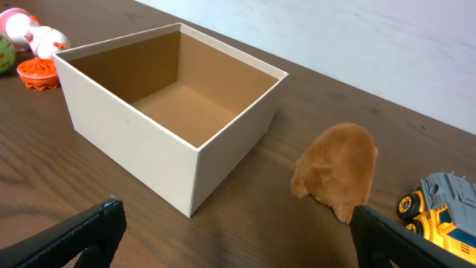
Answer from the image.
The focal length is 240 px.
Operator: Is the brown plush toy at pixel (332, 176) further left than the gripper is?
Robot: No
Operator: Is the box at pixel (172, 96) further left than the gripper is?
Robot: Yes
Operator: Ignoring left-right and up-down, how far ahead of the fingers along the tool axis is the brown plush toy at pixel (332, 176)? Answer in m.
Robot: 0.143 m
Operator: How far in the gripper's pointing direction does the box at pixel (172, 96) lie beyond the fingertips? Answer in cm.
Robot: 30.5 cm
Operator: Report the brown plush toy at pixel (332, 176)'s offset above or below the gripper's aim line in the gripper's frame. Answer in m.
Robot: Down 0.077 m
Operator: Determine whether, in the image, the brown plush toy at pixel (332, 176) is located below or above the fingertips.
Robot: Above
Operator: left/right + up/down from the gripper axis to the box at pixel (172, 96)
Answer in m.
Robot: Left 0.103 m, down 0.037 m
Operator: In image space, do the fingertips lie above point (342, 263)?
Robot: Yes
